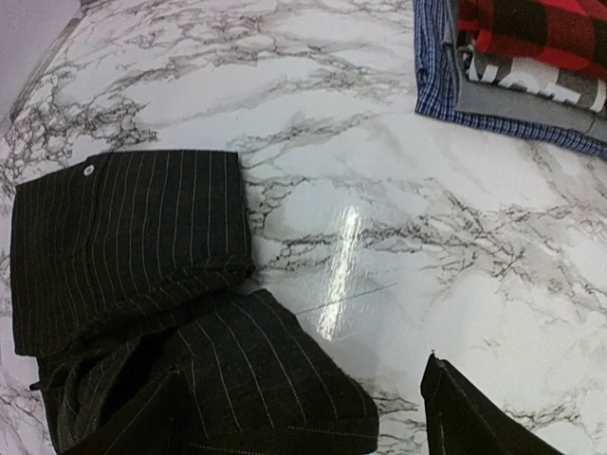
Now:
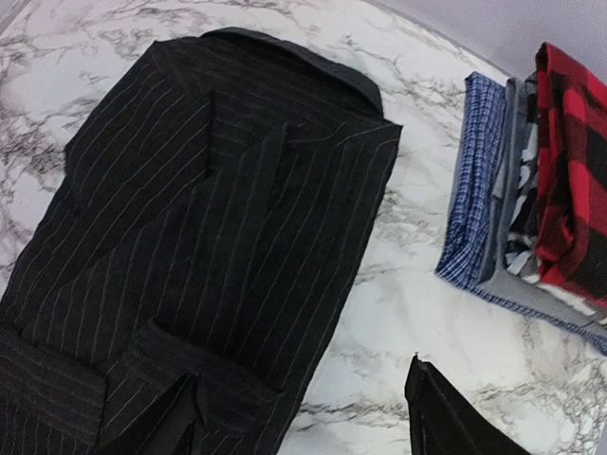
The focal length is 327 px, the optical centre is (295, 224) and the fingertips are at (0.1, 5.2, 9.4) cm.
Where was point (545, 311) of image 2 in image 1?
[533, 118]
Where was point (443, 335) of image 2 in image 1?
[441, 160]
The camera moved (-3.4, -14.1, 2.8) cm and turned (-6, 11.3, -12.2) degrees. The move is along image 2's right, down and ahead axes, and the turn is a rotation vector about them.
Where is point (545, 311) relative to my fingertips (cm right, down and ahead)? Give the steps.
Same point in image 1: (533, 118)
Lens distortion: too large to triangulate
Estimated depth ≈ 20.7 cm
Right of the camera ≈ 20.5 cm
Down from the camera ≈ 7.1 cm
From the fingertips = (right, down, depth) − fingertips = (20.5, 7.1, 20.7) − (0.1, 5.2, 9.4) = (20.4, 1.9, 11.3) cm
Between the fingers? no
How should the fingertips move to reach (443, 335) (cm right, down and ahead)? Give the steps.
Same point in image 1: (441, 160)
Lens distortion: too large to triangulate
Estimated depth ≈ 22.3 cm
Right of the camera ≈ 11.3 cm
Down from the camera ≈ 8.4 cm
From the fingertips = (right, down, depth) − fingertips = (11.3, 8.4, 22.3) − (0.1, 5.2, 9.4) = (11.2, 3.2, 12.9) cm
Between the fingers? no
